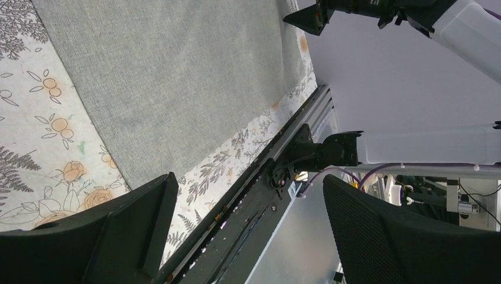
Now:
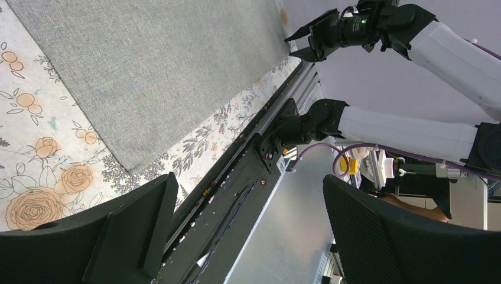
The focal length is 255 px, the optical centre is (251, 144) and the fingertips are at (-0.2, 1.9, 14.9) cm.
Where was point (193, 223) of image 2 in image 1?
[204, 249]
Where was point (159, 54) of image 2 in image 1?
[180, 81]
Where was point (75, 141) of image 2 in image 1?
[100, 165]
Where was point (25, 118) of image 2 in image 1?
[57, 142]
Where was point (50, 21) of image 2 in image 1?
[83, 49]
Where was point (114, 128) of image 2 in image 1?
[131, 156]
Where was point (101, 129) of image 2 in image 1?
[118, 157]
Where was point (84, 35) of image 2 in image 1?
[111, 63]
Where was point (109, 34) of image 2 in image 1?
[135, 61]
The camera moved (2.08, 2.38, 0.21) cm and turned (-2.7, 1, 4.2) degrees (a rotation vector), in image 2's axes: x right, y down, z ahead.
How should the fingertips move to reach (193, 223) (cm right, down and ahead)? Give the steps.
In image 1: (204, 249)
Lens distortion: small
With the camera's turn undone = (204, 249) rotated by (2.7, -1, -4.2) degrees = (208, 239)
Parallax in y = 239 - 223 = 16 px
Pixels from centre = 239 - 144 = 95 px
Depth = (focal length · move down - pixels from centre · move ahead) / parallax = (255 · 2.38 - 95 · 0.21) / 16 = (606.9 - 19.95) / 16 = 586.95 / 16 = 36.7 cm
Right of the camera = (x - centre x) · depth / focal length = (193 - 251) · 36.7 / 255 = -8.3 cm
Down from the camera = (y - centre y) · depth / focal length = (223 - 144) · 36.7 / 255 = 11.4 cm
Offset = (right, down, depth) - fingertips = (-8.3, 11.4, 36.7) - (-0.2, 1.9, 14.9) = (-8.1, 9.5, 21.8) cm
Would closing now pinch that exact spot? no
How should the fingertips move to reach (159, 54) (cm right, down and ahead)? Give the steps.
In image 1: (180, 81)
Lens distortion: small
With the camera's turn undone = (180, 81) rotated by (2.7, -1, -4.2) degrees = (169, 73)
Parallax in y = 73 - 54 = 19 px
Pixels from centre = 73 - 144 = -71 px
Depth = (focal length · move down - pixels from centre · move ahead) / parallax = (255 · 2.38 - (-71) · 0.21) / 19 = (606.9 - (-14.91)) / 19 = 621.81 / 19 = 32.7 cm
Right of the camera = (x - centre x) · depth / focal length = (159 - 251) · 32.7 / 255 = -11.8 cm
Down from the camera = (y - centre y) · depth / focal length = (54 - 144) · 32.7 / 255 = -11.5 cm
Offset = (right, down, depth) - fingertips = (-11.8, -11.5, 32.7) - (-0.2, 1.9, 14.9) = (-11.6, -13.4, 17.8) cm
Would closing now pinch that exact spot? no
